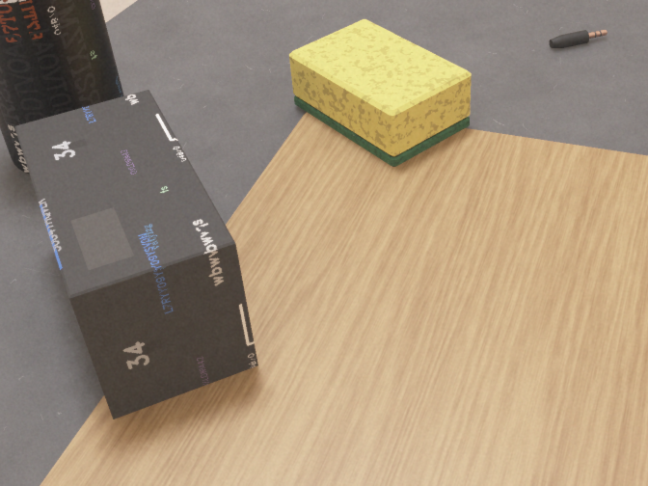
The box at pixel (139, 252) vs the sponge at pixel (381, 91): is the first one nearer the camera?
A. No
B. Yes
B.
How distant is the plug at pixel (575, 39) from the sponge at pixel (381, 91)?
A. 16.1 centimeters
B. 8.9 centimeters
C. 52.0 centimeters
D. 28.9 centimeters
A.
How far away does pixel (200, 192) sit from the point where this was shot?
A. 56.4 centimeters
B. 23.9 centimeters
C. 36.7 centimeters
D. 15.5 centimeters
C.
